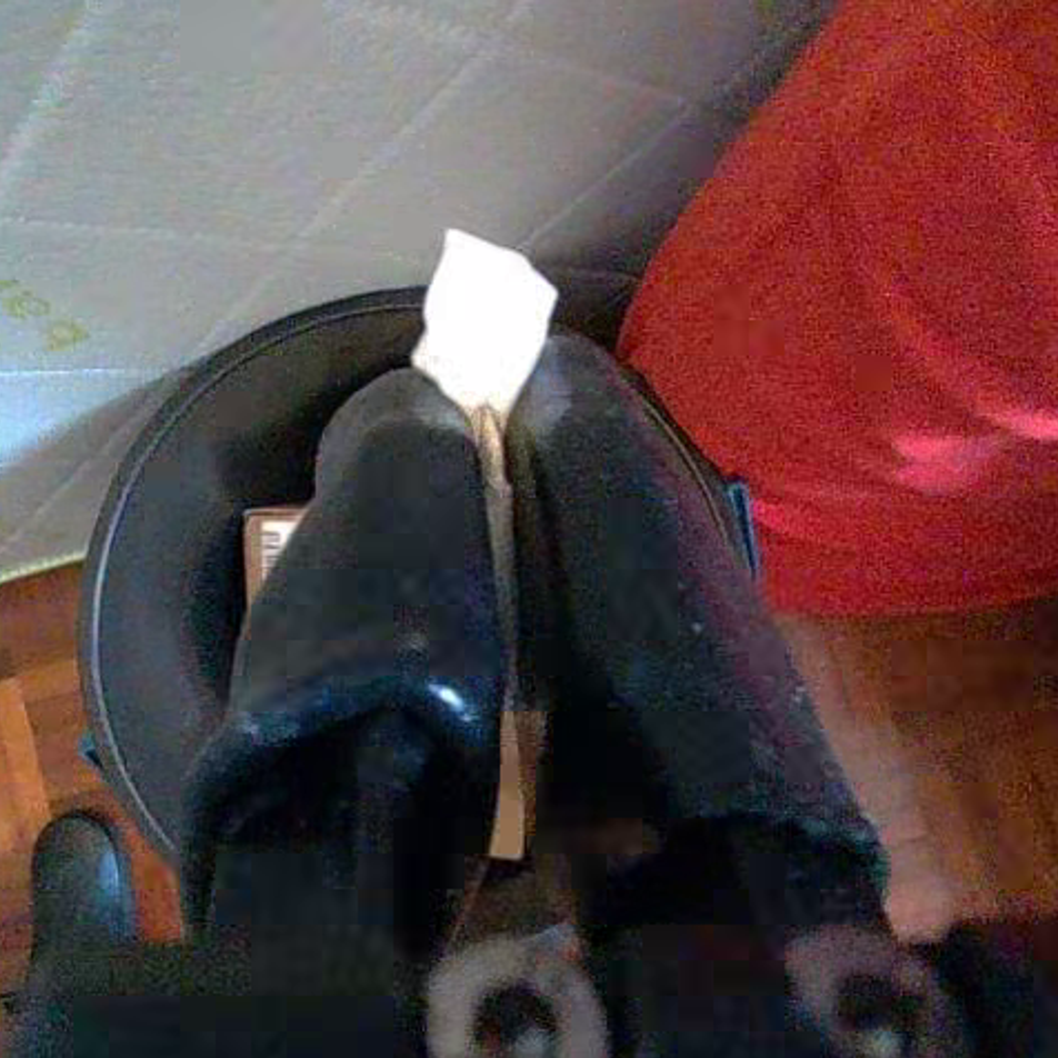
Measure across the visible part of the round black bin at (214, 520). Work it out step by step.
True span ≈ 21.4 cm
Opposite edges: (100, 762), (313, 310)
Span in pixels = sqrt((313 - 100)^2 + (762 - 310)^2) = 500 px
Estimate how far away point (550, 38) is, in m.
0.263
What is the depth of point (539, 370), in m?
0.084
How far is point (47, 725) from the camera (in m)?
0.642
